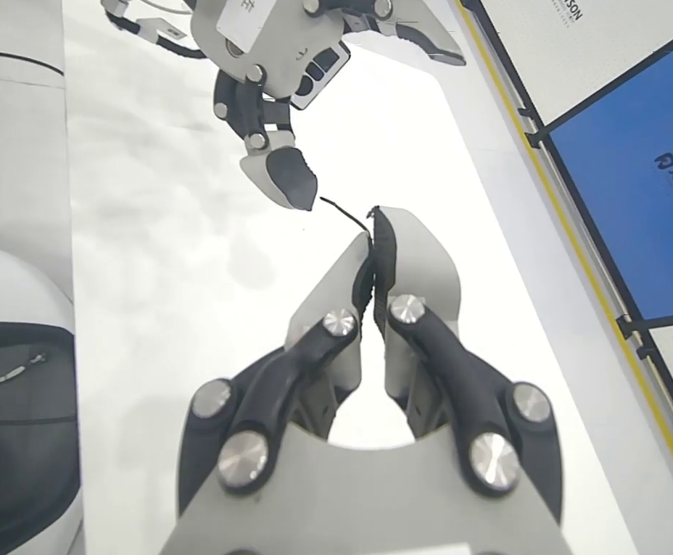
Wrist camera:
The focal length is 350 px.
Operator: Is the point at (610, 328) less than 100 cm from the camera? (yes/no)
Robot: No.
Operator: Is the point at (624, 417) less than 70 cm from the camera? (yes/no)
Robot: No.
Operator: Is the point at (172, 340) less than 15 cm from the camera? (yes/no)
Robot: No.
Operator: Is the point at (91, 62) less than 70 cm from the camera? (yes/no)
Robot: Yes.
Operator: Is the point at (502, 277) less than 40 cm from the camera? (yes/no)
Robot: No.
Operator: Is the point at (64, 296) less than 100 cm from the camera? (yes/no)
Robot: Yes.
